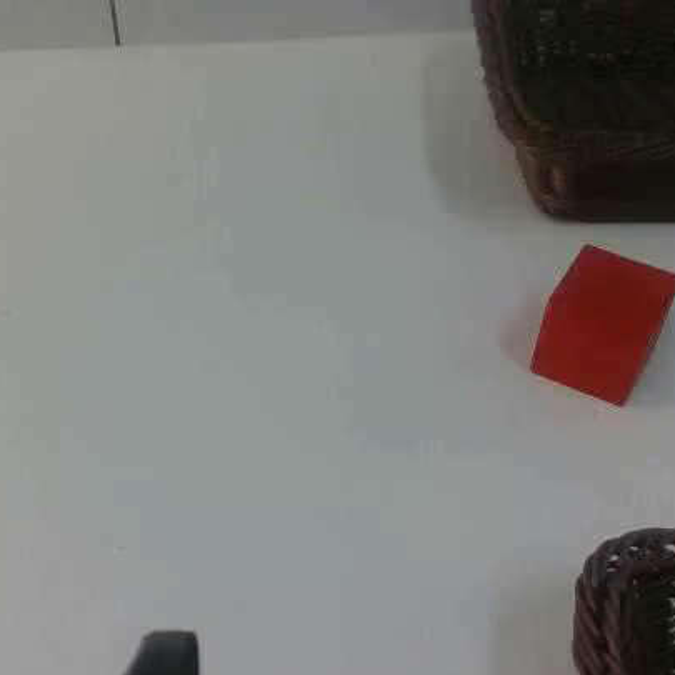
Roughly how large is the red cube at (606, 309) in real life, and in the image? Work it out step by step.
True size: about 6.7 cm
Opposite edges: (575, 387), (627, 259)
Size in pixels = sqrt((627 - 575)^2 + (387 - 259)^2) = 138 px
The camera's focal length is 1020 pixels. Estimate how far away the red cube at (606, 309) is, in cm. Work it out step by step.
Depth = focal length * true size / size in pixels = 1020 * 6.7 / 138 = 49.5 cm
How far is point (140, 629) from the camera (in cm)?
44.4
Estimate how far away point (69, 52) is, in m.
0.751
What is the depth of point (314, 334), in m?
0.553
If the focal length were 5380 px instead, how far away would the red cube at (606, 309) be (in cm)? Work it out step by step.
Depth = focal length * true size / size in pixels = 5380 * 6.7 / 138 = 261.2 cm
